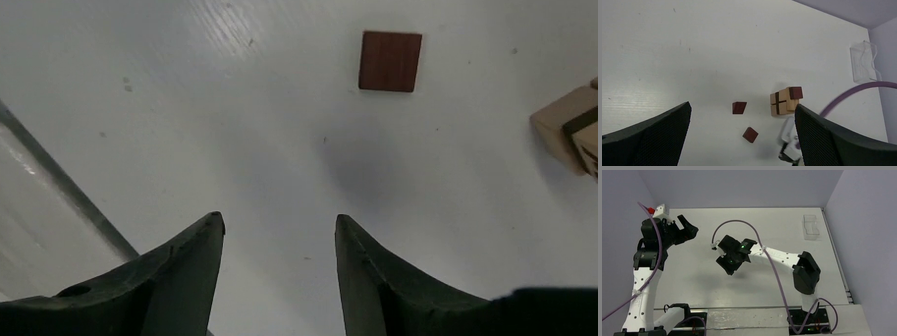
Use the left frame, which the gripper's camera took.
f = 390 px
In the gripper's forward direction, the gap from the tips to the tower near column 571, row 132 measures 4.9 centimetres.
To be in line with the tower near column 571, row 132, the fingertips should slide 13.5 centimetres right.
